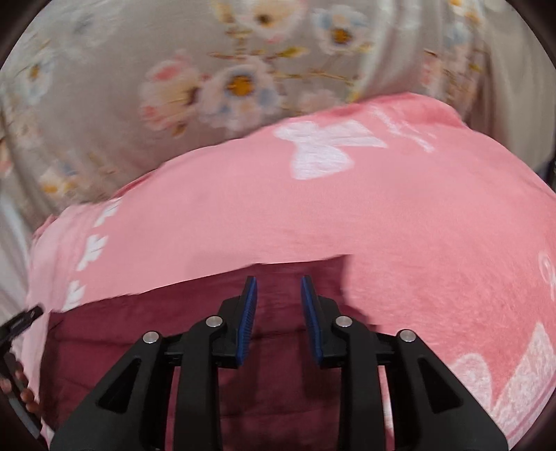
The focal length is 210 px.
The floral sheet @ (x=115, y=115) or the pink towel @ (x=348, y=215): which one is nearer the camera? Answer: the pink towel
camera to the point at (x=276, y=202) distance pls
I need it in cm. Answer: about 34.3 cm
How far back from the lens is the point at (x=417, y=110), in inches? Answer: about 18.5 in
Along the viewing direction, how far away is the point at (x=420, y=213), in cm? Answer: about 25.5 cm
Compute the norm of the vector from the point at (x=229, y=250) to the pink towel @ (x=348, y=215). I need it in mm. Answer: about 173 mm
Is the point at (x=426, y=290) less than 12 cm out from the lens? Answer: no
